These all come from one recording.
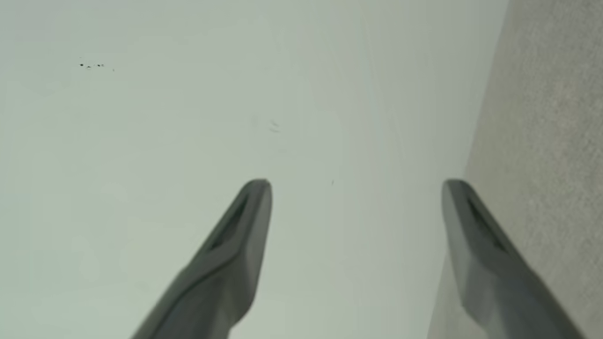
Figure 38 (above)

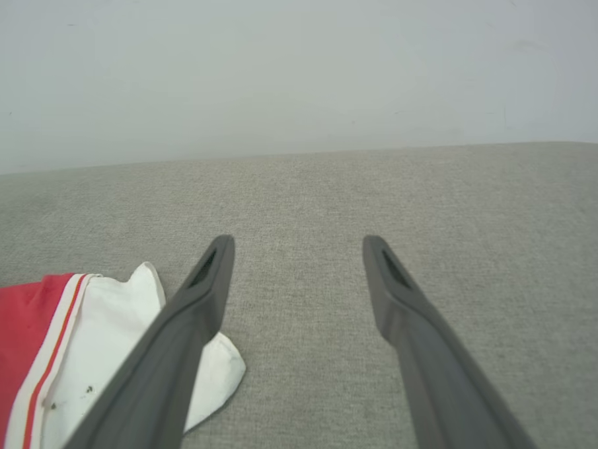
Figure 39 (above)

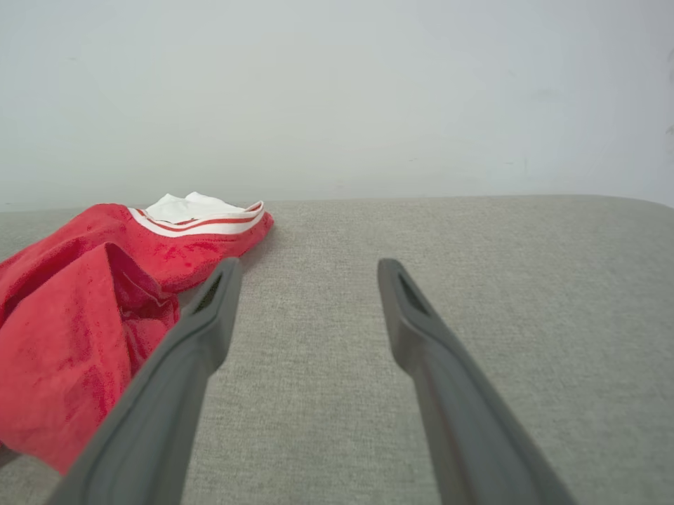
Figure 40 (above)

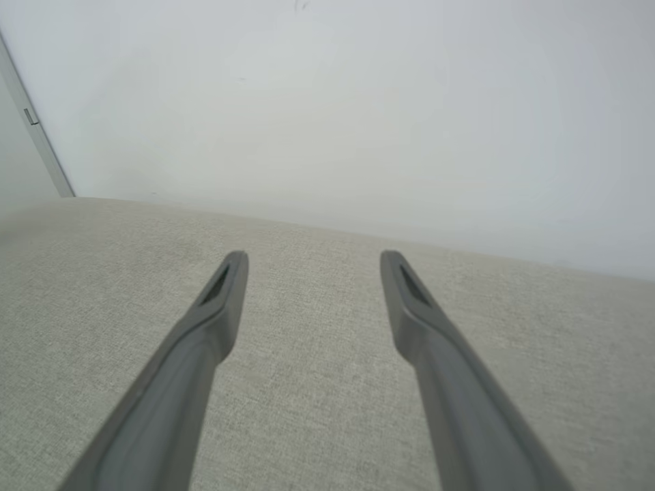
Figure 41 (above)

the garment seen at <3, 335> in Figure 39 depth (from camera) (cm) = 19.8
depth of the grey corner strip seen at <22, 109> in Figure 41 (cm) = 66.6
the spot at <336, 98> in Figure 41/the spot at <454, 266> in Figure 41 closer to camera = spot at <454, 266> in Figure 41
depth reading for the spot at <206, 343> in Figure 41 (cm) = 7.8
